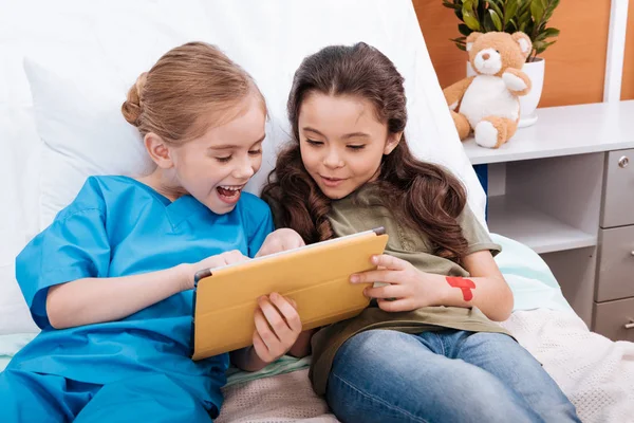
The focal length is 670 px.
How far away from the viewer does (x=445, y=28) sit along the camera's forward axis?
2035 mm

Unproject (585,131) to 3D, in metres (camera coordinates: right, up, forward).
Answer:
(0.73, 0.22, 1.82)

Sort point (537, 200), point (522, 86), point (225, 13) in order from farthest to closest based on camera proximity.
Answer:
point (537, 200) → point (522, 86) → point (225, 13)

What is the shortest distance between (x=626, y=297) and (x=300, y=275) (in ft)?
4.24

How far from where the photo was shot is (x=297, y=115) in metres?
1.20

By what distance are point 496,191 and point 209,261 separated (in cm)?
144

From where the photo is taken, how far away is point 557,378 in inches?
41.6

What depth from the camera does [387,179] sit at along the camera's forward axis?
1.25 metres

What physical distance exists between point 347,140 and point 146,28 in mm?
535

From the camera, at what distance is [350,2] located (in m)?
1.52

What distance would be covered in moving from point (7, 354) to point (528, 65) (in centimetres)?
146

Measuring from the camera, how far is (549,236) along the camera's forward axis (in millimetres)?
1817

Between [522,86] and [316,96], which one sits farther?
[522,86]

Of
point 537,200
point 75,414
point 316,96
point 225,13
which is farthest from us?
point 537,200

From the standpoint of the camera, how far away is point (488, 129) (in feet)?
5.54

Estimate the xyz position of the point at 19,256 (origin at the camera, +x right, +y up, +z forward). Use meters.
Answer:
(-0.45, -0.07, 1.01)

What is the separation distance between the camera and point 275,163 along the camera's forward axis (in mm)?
1339

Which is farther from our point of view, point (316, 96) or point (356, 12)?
point (356, 12)

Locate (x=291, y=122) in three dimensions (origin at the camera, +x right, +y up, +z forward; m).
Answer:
(-0.05, 0.17, 1.25)

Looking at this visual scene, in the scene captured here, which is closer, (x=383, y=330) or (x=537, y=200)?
(x=383, y=330)

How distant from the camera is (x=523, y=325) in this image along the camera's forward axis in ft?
4.00

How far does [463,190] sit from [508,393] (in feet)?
1.57

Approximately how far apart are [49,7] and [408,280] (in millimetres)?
928
